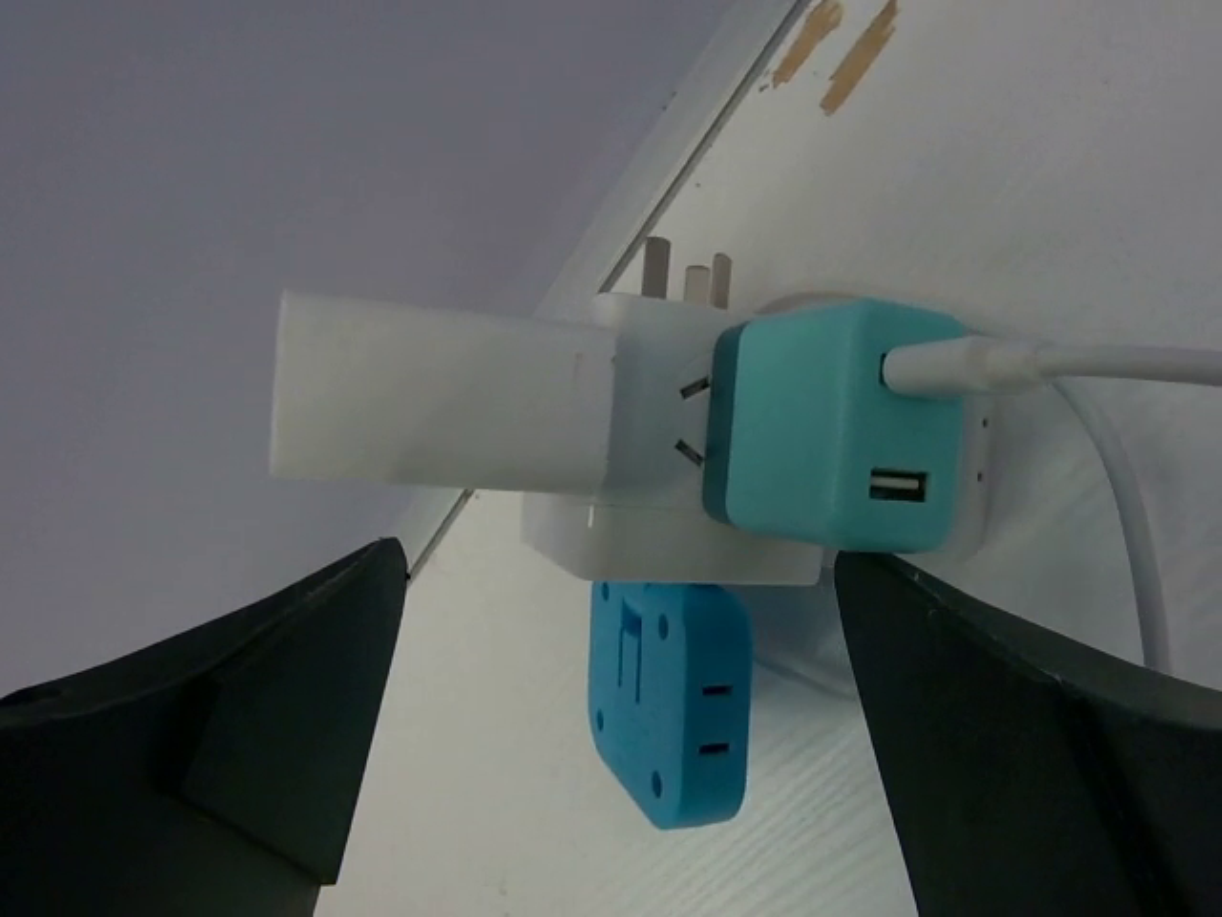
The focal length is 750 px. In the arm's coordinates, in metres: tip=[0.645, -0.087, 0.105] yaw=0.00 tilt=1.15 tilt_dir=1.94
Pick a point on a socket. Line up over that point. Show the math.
Socket: at (657, 541)
Spot straight below the gripper: (620, 560)
Gap right in the image ≈ 0.004 m
Gap up in the image ≈ 0.004 m
Image right, in the arm's axes = (cos(yaw), sin(yaw)) = (cos(0.00), sin(0.00)) = (1.000, 0.000)
Image up, in the arm's axes = (-sin(yaw), cos(yaw)) = (0.000, 1.000)
Move = gap right · image right + gap up · image up = 0.004 · (1.000, 0.000) + 0.004 · (0.000, 1.000) = (0.004, 0.004) m
New position = tip + move = (0.645, -0.087) + (0.004, 0.004) = (0.649, -0.083) m
Distance to move = √(0.004² + 0.004²) = 0.006 m
Lined up before moving (within 0.02 m)? 0.006 < 0.02, so yes
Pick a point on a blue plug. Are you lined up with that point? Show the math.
Blue plug: at (674, 698)
Spot straight below the gripper: (620, 560)
Gap right in the image ≈ 0.001 m
Gap up in the image ≈ -0.028 m
Image right, in the arm's axes = (cos(yaw), sin(yaw)) = (cos(0.00), sin(0.00)) = (1.000, 0.000)
Image up, in the arm's axes = (-sin(yaw), cos(yaw)) = (0.000, 1.000)
Move = gap right · image right + gap up · image up = 0.001 · (1.000, 0.000) + (-0.028) · (0.000, 1.000) = (0.001, -0.028) m
New position = tip + move = (0.645, -0.087) + (0.001, -0.028) = (0.646, -0.115) m
Distance to move = √(0.001² + (-0.028)²) = 0.028 m
Lined up (within 0.02 m)? 0.028 ≥ 0.02, so no
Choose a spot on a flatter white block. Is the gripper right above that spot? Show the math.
Flatter white block: at (440, 392)
Spot straight below the gripper: (620, 560)
Gap right in the image ≈ -0.002 m
Gap up in the image ≈ 0.026 m
Image right, in the arm's axes = (cos(yaw), sin(yaw)) = (cos(0.00), sin(0.00)) = (1.000, 0.000)
Image up, in the arm's axes = (-sin(yaw), cos(yaw)) = (0.000, 1.000)
Move = gap right · image right + gap up · image up = -0.002 · (1.000, 0.000) + 0.026 · (0.000, 1.000) = (-0.002, 0.026) m
New position = tip + move = (0.645, -0.087) + (-0.002, 0.026) = (0.643, -0.061) m
Distance to move = √((-0.002)² + 0.026²) = 0.026 m
Lined up (within 0.02 m)? 0.026 ≥ 0.02, so no
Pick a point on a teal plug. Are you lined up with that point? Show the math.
Teal plug: at (841, 430)
Spot straight below the gripper: (620, 560)
Gap right in the image ≈ 0.050 m
Gap up in the image ≈ 0.019 m
Image right, in the arm's axes = (cos(yaw), sin(yaw)) = (cos(0.00), sin(0.00)) = (1.000, 0.000)
Image up, in the arm's axes = (-sin(yaw), cos(yaw)) = (0.000, 1.000)
Move = gap right · image right + gap up · image up = 0.050 · (1.000, 0.000) + 0.019 · (0.000, 1.000) = (0.050, 0.019) m
New position = tip + move = (0.645, -0.087) + (0.050, 0.019) = (0.695, -0.068) m
Distance to move = √(0.050² + 0.019²) = 0.053 m
Lined up (within 0.02 m)? 0.053 ≥ 0.02, so no
